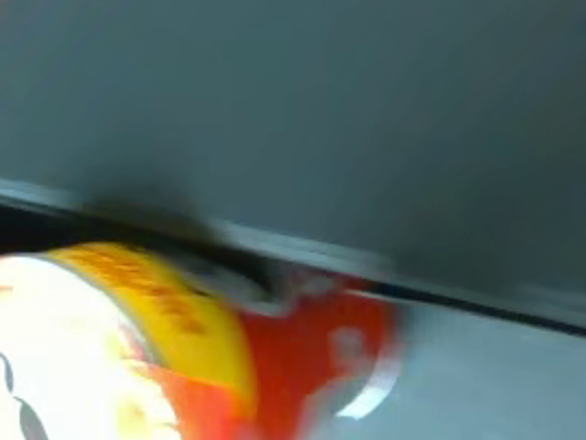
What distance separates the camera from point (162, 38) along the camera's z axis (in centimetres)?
14.5

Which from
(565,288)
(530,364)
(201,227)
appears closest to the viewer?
(565,288)

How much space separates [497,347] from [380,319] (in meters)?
0.029

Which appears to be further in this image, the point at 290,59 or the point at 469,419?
the point at 469,419

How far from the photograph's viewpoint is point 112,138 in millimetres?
144

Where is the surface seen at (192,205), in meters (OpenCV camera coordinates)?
(-0.019, -0.003, 0.130)

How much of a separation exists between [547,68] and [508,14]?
1.1cm

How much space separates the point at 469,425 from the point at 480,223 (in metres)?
0.108

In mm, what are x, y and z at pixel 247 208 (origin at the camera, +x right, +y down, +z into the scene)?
(-8, -2, 125)

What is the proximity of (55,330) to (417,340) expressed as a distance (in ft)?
0.378

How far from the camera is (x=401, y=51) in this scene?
0.391ft

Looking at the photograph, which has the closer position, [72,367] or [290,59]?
[72,367]

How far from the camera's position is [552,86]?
10.7 cm

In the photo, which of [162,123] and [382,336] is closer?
[162,123]

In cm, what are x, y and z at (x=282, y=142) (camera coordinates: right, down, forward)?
(-0.2, -1.3, 12.4)

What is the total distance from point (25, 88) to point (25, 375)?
79 millimetres

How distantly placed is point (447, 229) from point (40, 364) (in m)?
0.067

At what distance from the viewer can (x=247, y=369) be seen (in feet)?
0.404

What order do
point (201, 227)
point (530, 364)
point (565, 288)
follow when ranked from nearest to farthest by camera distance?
point (565, 288) → point (201, 227) → point (530, 364)

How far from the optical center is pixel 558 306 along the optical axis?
10.2 cm

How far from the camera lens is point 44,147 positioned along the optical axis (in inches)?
6.02

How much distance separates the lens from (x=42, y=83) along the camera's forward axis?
159mm

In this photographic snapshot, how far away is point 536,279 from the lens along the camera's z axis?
0.338 feet
